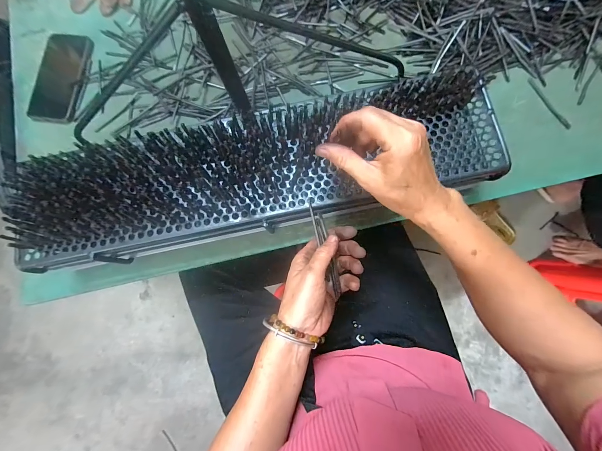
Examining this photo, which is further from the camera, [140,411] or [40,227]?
[140,411]

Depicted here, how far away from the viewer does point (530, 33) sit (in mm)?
424

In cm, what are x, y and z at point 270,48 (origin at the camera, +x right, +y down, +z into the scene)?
(-5.3, -30.5, 45.7)

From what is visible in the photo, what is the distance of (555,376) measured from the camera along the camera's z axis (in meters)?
0.26

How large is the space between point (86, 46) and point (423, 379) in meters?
0.75

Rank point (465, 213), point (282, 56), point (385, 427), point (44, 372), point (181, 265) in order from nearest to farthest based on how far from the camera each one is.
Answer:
point (385, 427) < point (465, 213) < point (181, 265) < point (282, 56) < point (44, 372)

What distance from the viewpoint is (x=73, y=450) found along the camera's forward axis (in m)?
0.96

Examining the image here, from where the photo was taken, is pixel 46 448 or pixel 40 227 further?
pixel 46 448

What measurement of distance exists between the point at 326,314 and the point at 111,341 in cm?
107.9

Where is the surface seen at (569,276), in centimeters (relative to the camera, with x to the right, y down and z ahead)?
(85.2, 16.3, 84.0)

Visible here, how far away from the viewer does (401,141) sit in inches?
8.48

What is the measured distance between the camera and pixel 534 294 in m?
0.24

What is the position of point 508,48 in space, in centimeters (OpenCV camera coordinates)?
(33.1, -28.3, 42.3)

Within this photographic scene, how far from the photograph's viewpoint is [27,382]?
0.95m

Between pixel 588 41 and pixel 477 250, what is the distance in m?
0.46

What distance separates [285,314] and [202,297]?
11.12 inches

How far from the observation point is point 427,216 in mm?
247

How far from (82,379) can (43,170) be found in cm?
105.1

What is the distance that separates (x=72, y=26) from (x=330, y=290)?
65.7 centimetres

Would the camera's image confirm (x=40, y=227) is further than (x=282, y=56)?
No

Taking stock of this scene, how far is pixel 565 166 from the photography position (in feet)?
1.31

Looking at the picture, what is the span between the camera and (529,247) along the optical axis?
1016 mm

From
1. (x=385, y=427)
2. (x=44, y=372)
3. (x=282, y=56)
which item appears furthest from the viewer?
(x=44, y=372)
